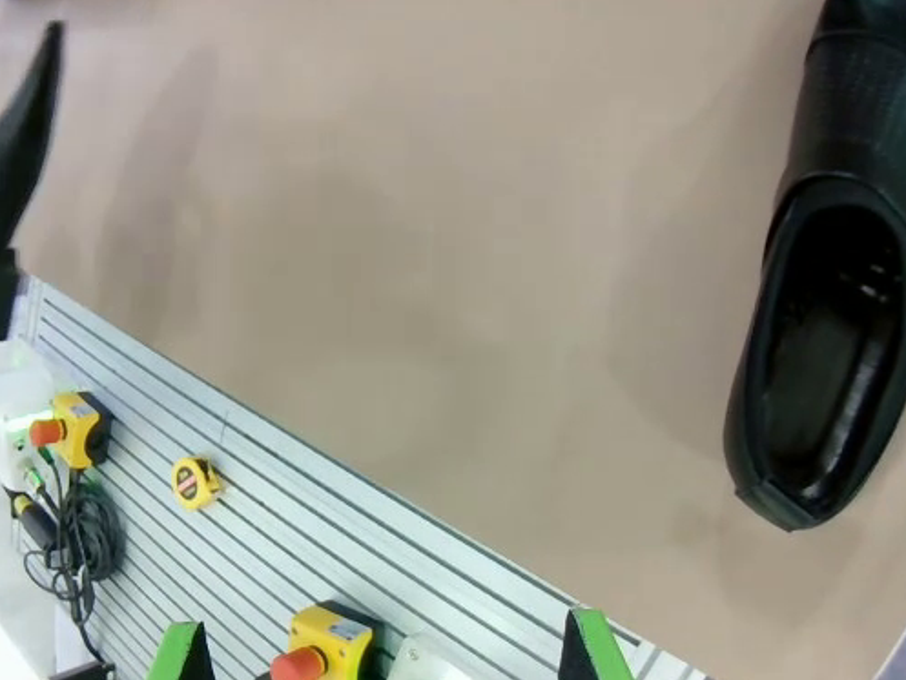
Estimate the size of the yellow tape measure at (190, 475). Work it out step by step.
Physical span ≈ 6.0 cm
Edge pixels: (182, 458), (205, 504)
Apparent span = √((205 - 182)² + (504 - 458)²) = 51 px
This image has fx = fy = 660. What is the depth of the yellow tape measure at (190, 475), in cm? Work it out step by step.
Depth = focal length · physical span / apparent span = 660 · 6.0 / 51 = 77.6 cm
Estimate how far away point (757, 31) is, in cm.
24.5
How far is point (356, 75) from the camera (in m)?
0.389
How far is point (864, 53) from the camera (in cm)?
18.5
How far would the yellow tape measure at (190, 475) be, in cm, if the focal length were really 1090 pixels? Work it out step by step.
Depth = focal length · physical span / apparent span = 1090 · 6.0 / 51 = 128.2 cm
